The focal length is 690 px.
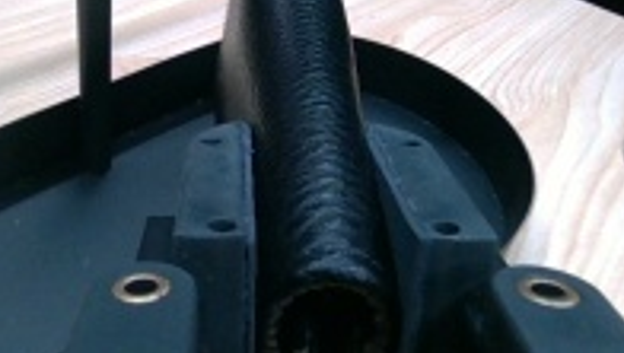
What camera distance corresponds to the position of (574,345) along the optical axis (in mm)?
64

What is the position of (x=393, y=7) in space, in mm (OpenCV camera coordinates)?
(51, -108, 447)

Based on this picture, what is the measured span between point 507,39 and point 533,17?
0.148ft

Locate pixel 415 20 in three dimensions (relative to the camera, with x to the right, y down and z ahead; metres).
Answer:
(0.064, -0.098, 0.439)

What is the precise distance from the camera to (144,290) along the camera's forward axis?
0.070 metres

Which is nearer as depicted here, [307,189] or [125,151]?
[307,189]

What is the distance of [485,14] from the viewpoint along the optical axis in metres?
0.462

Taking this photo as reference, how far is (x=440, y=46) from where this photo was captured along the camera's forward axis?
1.371 feet

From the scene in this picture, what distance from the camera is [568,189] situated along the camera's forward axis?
332 mm

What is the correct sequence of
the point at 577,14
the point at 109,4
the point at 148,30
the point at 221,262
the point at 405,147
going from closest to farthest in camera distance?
the point at 221,262, the point at 405,147, the point at 109,4, the point at 148,30, the point at 577,14

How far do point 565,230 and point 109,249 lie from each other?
0.191 m

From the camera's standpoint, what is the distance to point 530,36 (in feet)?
1.469

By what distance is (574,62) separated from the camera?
0.432 metres

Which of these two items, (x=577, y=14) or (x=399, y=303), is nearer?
(x=399, y=303)

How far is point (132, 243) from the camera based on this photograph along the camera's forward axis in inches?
9.98

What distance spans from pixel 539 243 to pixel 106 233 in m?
0.176

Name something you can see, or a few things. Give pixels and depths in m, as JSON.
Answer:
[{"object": "wallet", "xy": [294, 81], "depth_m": 0.111}]
